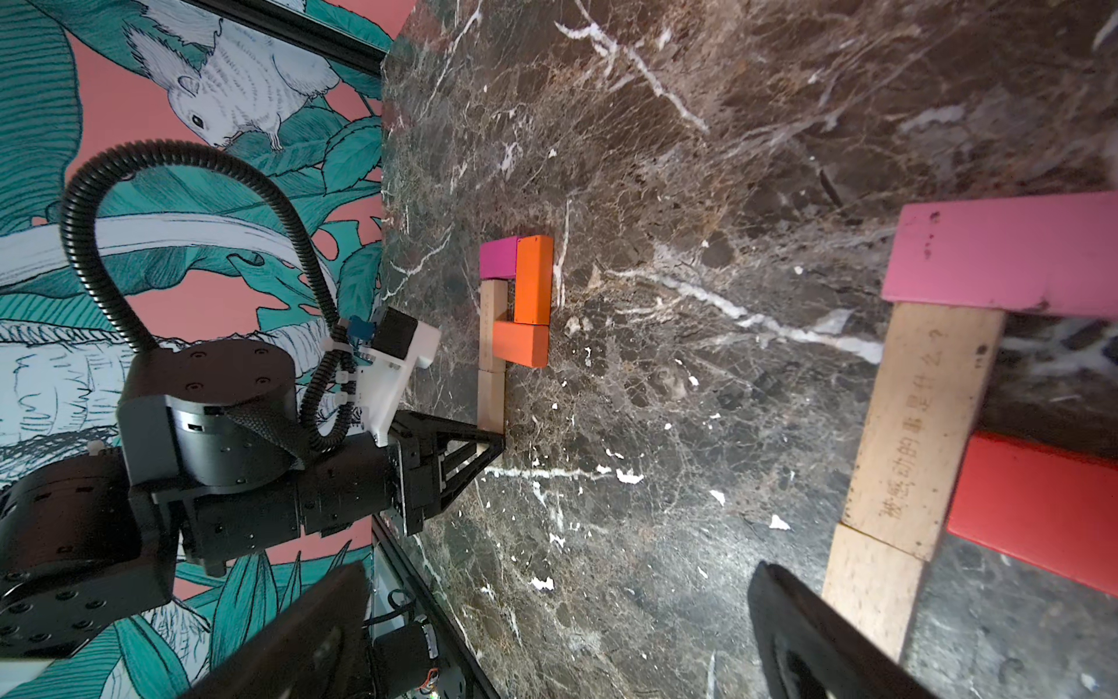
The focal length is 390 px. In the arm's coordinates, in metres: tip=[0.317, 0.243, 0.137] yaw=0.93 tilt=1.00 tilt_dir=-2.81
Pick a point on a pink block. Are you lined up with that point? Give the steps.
Pink block: at (1005, 257)
Where the gripper would land, going straight down: (781, 491)
Gap right in the picture ~ 0.066 m
Gap up in the picture ~ 0.078 m
Picture right, in the arm's axes = (cos(yaw), sin(yaw)) = (cos(0.93), sin(0.93)) = (0.598, 0.802)
Picture up, in the arm's axes = (-sin(yaw), cos(yaw)) = (-0.802, 0.598)
Move = gap right * picture right + gap up * picture up = 0.066 * (0.598, 0.802) + 0.078 * (-0.802, 0.598) = (-0.023, 0.100) m
Goal = tip + move = (0.317, 0.243) + (-0.023, 0.100) = (0.294, 0.343) m
Length of the move = sqrt((-0.023)**2 + 0.100**2) = 0.103 m
Lined up (within 0.02 m)? 0.103 >= 0.02, so no
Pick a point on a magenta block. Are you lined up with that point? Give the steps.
Magenta block: at (499, 257)
Where the gripper would land, going straight down: (781, 491)
Gap right in the picture ~ -0.211 m
Gap up in the picture ~ 0.137 m
Picture right, in the arm's axes = (cos(yaw), sin(yaw)) = (cos(0.93), sin(0.93)) = (0.598, 0.802)
Picture up, in the arm's axes = (-sin(yaw), cos(yaw)) = (-0.802, 0.598)
Move = gap right * picture right + gap up * picture up = -0.211 * (0.598, 0.802) + 0.137 * (-0.802, 0.598) = (-0.236, -0.087) m
Goal = tip + move = (0.317, 0.243) + (-0.236, -0.087) = (0.081, 0.156) m
Length of the move = sqrt((-0.236)**2 + (-0.087)**2) = 0.252 m
Lined up (within 0.02 m)? 0.252 >= 0.02, so no
